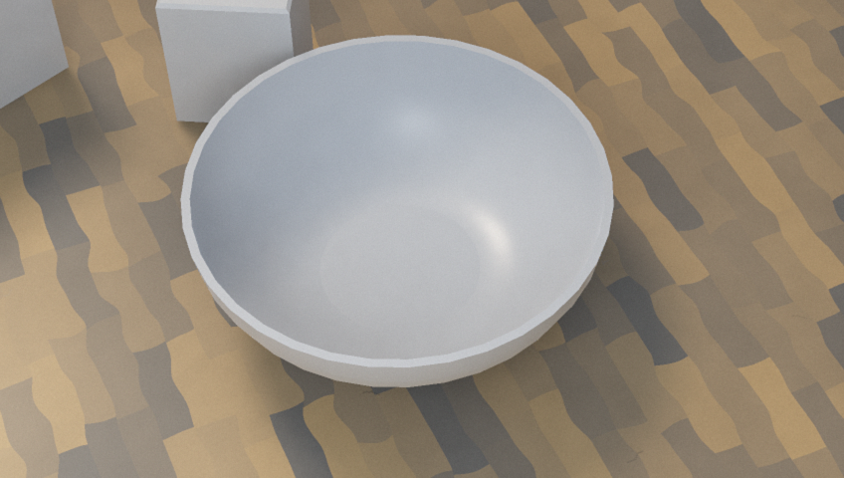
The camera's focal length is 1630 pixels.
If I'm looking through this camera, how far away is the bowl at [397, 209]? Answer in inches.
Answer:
23.5
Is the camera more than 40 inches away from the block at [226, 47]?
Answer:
No
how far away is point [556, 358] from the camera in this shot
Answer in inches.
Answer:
22.1
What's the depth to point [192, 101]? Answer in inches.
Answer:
24.4
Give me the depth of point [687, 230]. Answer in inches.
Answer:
23.4
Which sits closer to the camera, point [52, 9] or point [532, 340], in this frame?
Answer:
point [532, 340]
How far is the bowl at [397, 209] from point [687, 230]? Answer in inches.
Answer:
4.2
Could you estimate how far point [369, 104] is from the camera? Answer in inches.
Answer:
23.7
